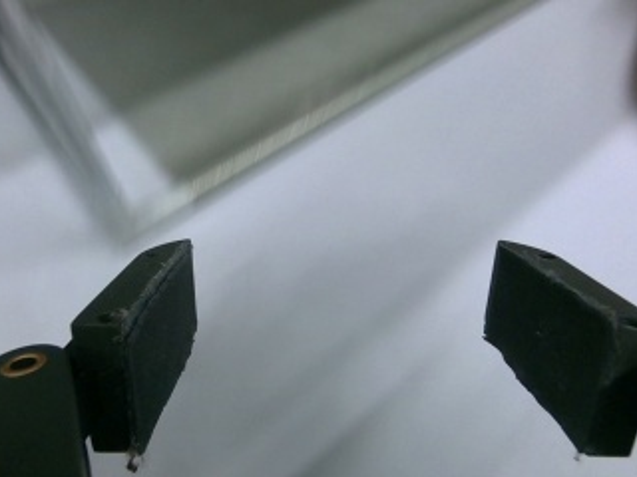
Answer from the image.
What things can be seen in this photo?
Two dark gripper fingers, a pale surface, and a blurry grey object with a light rim
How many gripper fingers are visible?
There are two gripper fingers visible.
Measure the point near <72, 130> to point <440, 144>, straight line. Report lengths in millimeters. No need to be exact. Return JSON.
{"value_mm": 174}
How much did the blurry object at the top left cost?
I can't tell its price from the photo.
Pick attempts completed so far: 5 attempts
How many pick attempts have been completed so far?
5 attempts
